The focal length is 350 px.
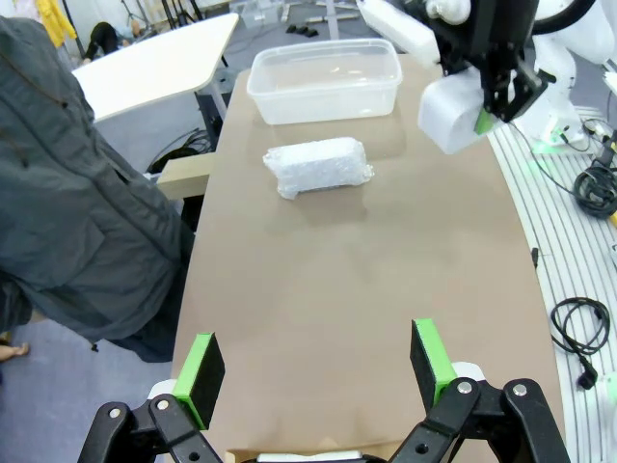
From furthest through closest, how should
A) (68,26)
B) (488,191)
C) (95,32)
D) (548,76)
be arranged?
1. (95,32)
2. (68,26)
3. (548,76)
4. (488,191)

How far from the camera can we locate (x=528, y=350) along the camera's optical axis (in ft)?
1.435

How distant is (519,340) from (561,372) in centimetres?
20.4

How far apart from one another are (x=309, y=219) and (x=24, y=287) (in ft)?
1.664

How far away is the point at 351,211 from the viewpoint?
2.007ft

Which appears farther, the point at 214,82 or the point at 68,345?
the point at 68,345

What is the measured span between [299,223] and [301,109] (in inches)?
10.44

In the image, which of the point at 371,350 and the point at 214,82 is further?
the point at 214,82

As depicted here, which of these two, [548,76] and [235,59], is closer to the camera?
[548,76]

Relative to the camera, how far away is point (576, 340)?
0.508 m

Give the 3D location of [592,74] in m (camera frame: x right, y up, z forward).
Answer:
(2.284, 1.320, 1.962)

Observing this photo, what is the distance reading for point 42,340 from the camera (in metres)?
1.550

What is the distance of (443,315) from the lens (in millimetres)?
491

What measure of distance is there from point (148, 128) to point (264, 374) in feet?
8.244

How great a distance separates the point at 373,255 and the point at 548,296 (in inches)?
15.67

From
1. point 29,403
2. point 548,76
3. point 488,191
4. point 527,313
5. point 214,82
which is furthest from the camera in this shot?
point 29,403

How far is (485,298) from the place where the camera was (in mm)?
493

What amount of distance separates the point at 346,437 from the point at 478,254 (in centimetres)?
35.2

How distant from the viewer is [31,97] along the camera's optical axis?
36.2 centimetres

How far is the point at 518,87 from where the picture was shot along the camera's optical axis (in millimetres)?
241

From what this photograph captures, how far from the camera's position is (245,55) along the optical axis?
8.757 feet

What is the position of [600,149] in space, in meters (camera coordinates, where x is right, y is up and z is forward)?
(0.846, 0.255, 0.757)

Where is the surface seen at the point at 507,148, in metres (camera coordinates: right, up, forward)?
(0.524, 0.238, 0.820)
